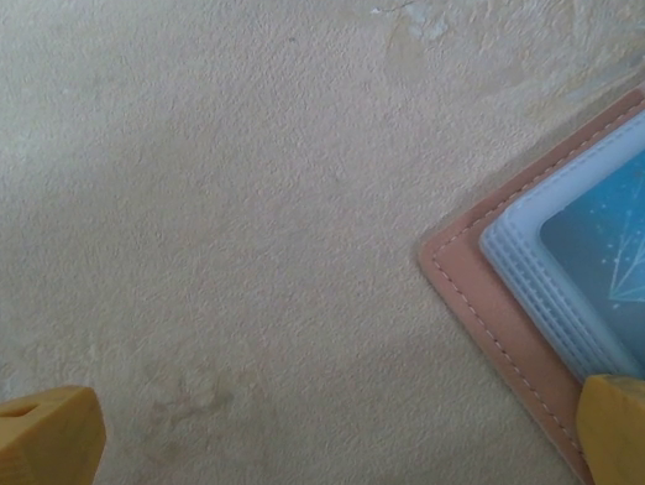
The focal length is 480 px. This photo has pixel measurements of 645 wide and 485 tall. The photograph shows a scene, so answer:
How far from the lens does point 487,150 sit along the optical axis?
0.104 m

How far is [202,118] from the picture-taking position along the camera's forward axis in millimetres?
114

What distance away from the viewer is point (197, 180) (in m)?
0.112

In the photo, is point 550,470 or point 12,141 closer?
point 550,470

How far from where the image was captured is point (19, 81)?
12.1 centimetres

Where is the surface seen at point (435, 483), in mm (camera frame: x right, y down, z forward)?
(23, 49, 99)

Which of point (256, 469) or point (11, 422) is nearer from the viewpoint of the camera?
point (11, 422)

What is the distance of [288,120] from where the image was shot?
111 mm

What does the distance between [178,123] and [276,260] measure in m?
0.041

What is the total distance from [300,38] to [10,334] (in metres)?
0.098

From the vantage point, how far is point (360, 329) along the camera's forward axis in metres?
0.104

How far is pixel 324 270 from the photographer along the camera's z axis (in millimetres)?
106

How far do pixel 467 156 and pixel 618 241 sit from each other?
0.034 metres

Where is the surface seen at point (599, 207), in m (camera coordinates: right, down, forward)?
(0.052, -0.007, 0.089)

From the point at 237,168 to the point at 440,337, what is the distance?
0.059 m

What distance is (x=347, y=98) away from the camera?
0.360 ft

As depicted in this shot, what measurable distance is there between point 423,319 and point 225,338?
0.043 m

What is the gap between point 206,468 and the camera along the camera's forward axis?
106mm

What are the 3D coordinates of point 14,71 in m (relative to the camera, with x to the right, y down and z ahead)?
(-0.079, -0.044, 0.121)

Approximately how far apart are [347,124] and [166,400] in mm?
74

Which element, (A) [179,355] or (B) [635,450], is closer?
(B) [635,450]
